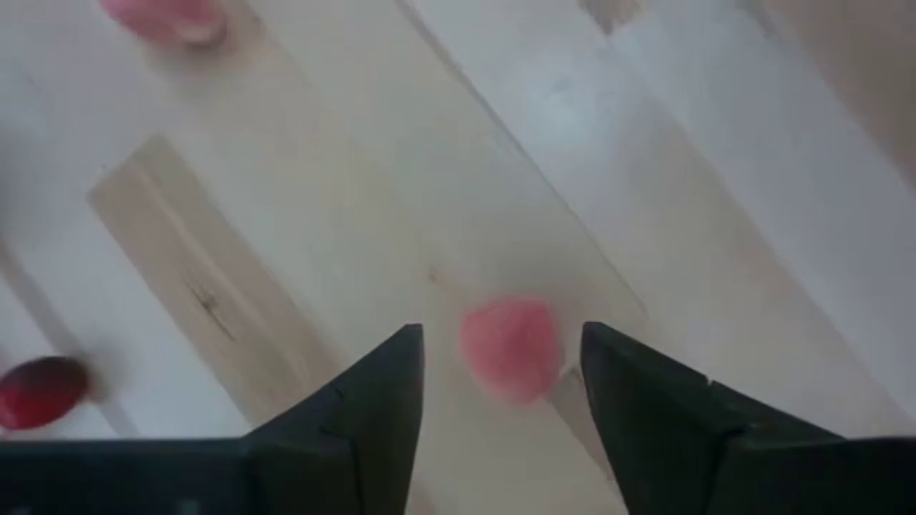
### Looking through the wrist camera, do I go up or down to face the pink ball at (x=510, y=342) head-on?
down

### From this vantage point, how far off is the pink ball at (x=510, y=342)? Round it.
about 14 cm

